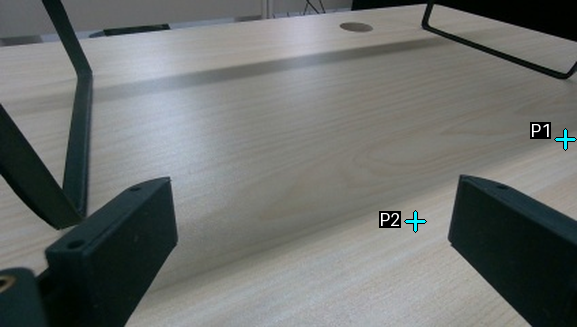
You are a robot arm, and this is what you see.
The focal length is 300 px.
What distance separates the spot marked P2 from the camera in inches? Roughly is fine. about 5 inches
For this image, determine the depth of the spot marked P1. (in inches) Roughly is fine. about 7 inches
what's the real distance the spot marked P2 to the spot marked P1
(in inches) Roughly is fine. about 5 inches
